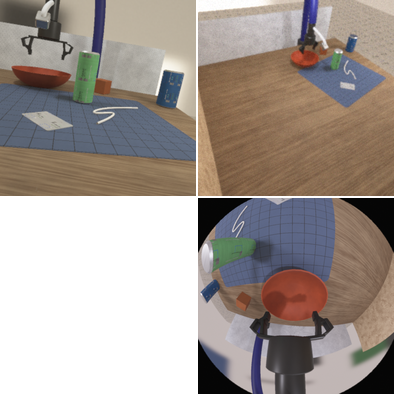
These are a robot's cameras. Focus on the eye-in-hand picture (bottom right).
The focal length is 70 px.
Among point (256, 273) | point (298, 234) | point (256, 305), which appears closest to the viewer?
point (298, 234)

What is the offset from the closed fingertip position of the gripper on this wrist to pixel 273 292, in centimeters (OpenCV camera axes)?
(-6.0, -4.8, 6.3)

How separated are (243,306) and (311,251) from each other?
0.288 m

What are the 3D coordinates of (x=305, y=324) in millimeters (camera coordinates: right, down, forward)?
(53, 167, 368)

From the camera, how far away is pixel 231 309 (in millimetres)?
290

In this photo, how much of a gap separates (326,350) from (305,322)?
34.2 centimetres

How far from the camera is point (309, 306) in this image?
0.240 meters

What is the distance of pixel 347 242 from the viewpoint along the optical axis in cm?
10.7

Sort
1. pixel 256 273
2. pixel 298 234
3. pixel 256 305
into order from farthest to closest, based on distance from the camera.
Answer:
pixel 256 305 → pixel 256 273 → pixel 298 234

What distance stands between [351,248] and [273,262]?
24.7cm

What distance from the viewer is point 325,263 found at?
15.9 centimetres

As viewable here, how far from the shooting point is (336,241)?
0.377 feet

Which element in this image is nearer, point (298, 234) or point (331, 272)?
point (298, 234)

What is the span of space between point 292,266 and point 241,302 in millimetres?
217

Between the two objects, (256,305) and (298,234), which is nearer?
(298,234)

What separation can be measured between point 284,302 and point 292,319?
2.79 inches

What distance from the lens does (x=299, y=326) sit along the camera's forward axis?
0.512 m

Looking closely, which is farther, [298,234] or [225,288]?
[225,288]

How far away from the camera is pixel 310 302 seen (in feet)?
0.764

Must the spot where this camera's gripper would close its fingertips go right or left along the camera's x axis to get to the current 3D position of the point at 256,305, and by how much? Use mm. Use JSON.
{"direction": "left", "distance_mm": 167}

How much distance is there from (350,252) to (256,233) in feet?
0.914

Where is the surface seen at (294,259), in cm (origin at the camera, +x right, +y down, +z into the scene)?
(-0.3, -9.4, 15.5)

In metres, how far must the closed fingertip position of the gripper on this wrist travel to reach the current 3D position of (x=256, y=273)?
0.157

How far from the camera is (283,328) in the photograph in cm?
47.7

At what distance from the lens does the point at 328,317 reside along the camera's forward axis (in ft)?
1.113

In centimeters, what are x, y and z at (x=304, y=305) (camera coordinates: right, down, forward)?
(3.1, 3.6, 24.6)

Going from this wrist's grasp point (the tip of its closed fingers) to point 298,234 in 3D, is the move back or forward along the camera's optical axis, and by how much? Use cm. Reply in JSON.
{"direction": "back", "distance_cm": 2.6}
